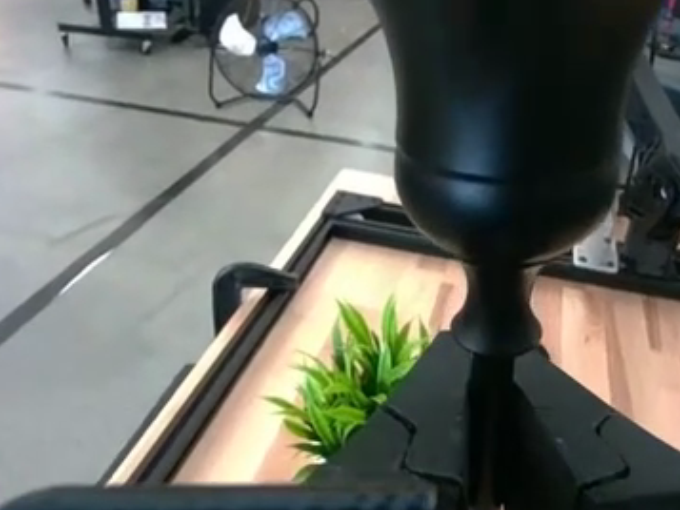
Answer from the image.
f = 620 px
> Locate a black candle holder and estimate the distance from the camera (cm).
(503,94), 7 centimeters
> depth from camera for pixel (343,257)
approx. 72 centimeters
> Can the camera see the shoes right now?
no
